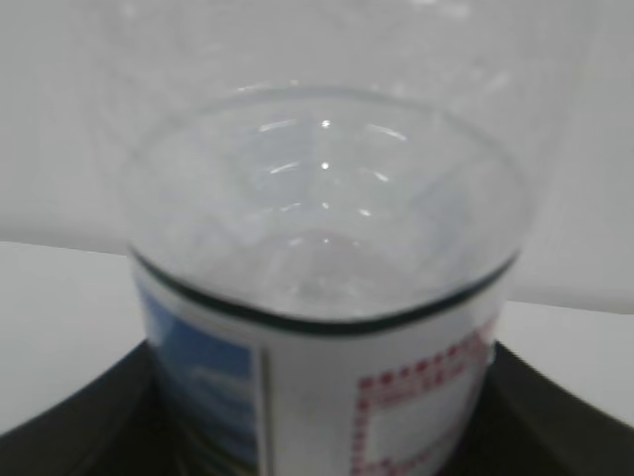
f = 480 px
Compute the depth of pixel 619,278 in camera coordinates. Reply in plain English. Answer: Pixel 619,278 has a depth from the camera of 0.319 m.
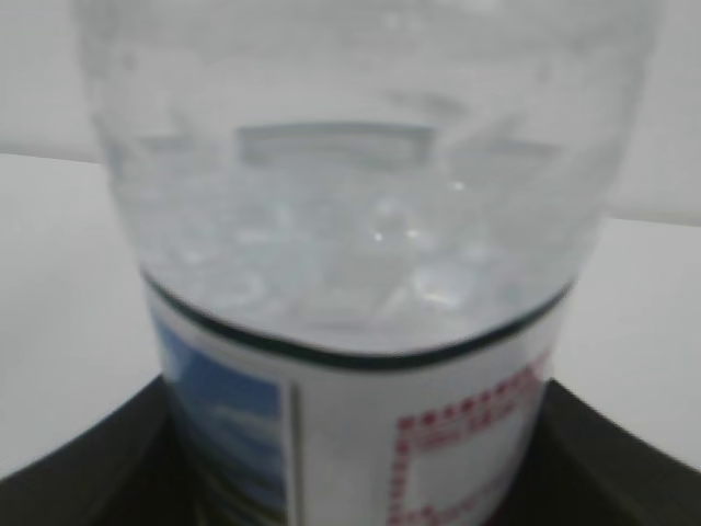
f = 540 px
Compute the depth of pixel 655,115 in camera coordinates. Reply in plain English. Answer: Pixel 655,115 has a depth from the camera of 0.388 m.
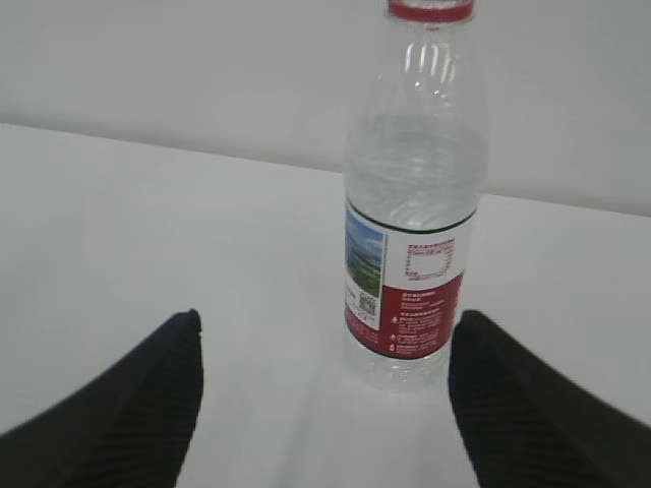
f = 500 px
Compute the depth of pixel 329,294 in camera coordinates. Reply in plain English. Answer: Pixel 329,294 has a depth from the camera of 0.360 m.
